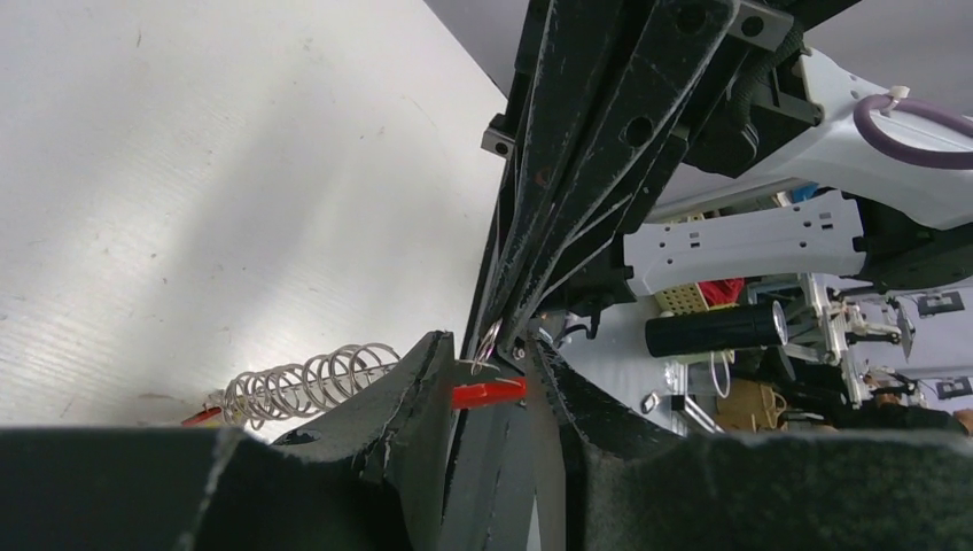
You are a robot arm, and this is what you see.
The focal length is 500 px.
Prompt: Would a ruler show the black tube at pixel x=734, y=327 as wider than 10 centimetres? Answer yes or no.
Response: no

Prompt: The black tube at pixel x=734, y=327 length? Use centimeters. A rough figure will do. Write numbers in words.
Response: twenty-one centimetres

